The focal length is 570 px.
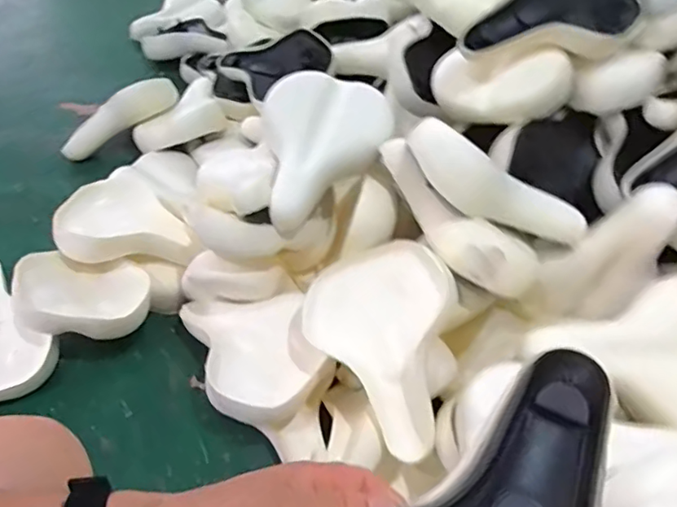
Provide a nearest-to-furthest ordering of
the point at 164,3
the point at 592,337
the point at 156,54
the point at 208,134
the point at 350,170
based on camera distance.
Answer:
the point at 592,337 < the point at 350,170 < the point at 208,134 < the point at 156,54 < the point at 164,3

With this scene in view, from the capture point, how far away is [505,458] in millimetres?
319

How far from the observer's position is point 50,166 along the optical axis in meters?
1.11

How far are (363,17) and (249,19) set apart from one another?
0.32 m

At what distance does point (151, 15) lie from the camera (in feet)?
4.92

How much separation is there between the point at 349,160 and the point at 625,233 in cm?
35.7

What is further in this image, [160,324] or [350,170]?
[160,324]

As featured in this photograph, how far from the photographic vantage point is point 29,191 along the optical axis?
3.518ft

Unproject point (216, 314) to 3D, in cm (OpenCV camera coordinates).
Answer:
(-18.8, 9.4, 85.4)

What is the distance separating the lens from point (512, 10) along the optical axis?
0.81 m

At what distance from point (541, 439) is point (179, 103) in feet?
3.35

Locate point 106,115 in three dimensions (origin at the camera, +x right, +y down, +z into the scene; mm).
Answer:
(-474, -281, 1107)

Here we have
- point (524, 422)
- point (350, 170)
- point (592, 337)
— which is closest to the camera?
point (524, 422)

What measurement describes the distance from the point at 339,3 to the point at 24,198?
2.556 ft

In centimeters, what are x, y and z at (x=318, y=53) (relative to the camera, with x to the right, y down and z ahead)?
(-4.2, -39.8, 112.2)

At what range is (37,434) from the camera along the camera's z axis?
0.38 m

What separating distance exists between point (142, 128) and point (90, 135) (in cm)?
11.5

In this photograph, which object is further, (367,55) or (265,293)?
(367,55)

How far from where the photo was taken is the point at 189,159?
3.666 feet

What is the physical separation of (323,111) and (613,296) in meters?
0.47

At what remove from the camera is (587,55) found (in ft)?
2.76

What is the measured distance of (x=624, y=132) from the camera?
84.5cm

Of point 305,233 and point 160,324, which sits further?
point 160,324
